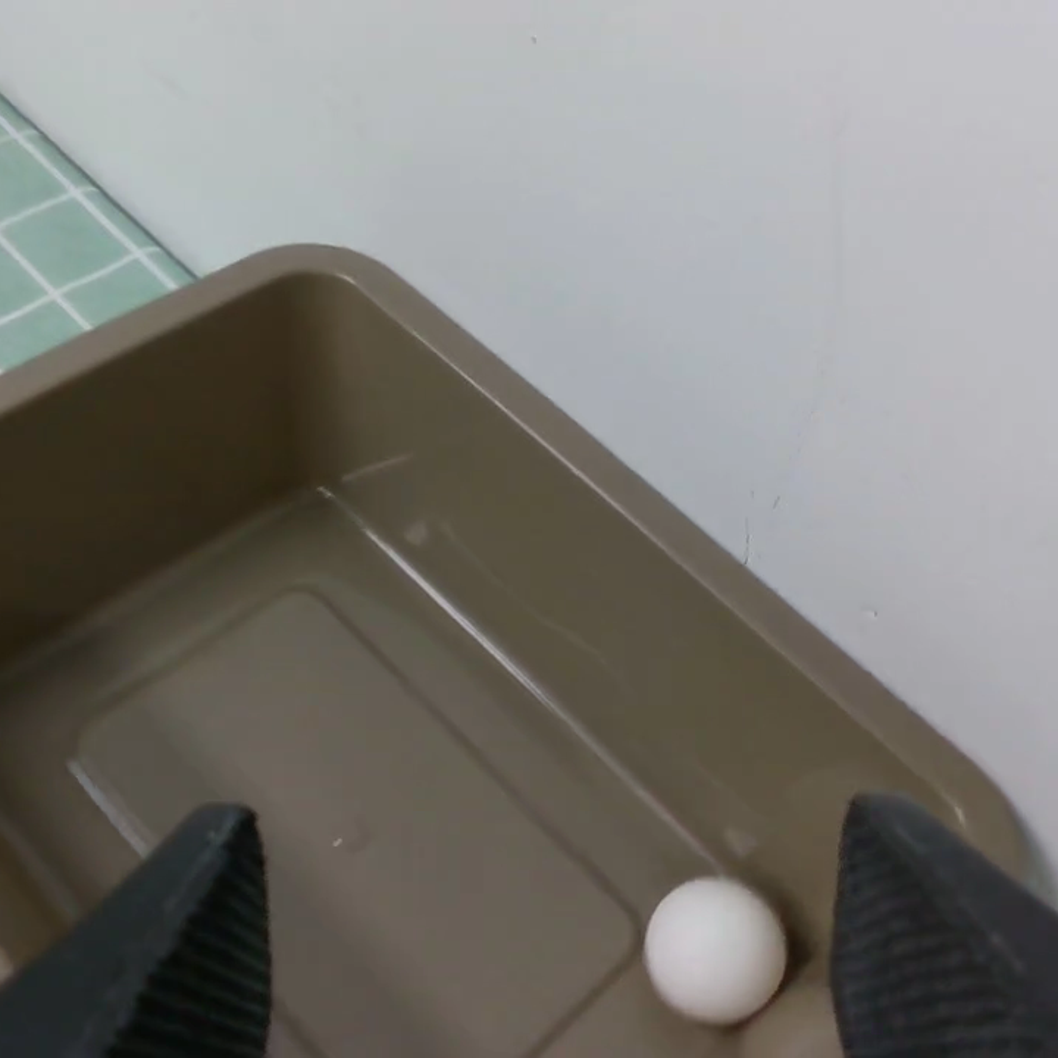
Depth to the white table tennis ball seen at [714, 930], please.
0.378 m.

Looking at the white table tennis ball seen at [714, 930], how wide is it?
0.040 m.

